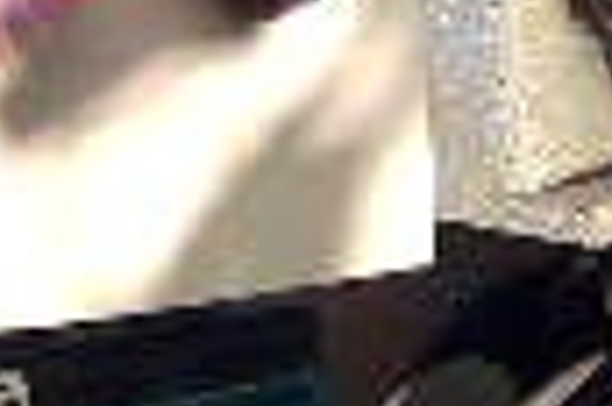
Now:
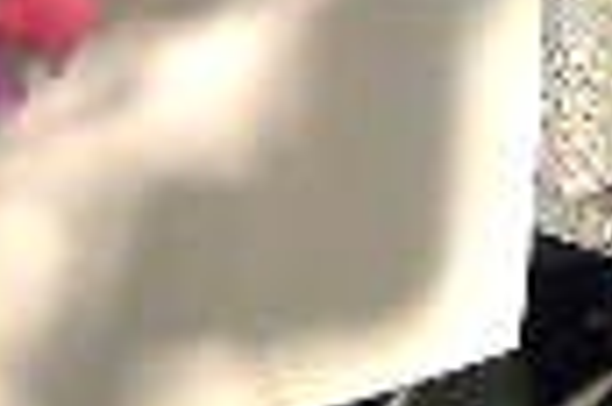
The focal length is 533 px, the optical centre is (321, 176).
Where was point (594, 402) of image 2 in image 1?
[567, 392]
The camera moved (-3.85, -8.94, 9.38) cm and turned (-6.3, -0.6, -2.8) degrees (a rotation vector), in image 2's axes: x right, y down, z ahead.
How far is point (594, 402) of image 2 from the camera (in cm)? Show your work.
In image 1: (567, 392)
Lens distortion: too large to triangulate
Depth: about 92.4 cm
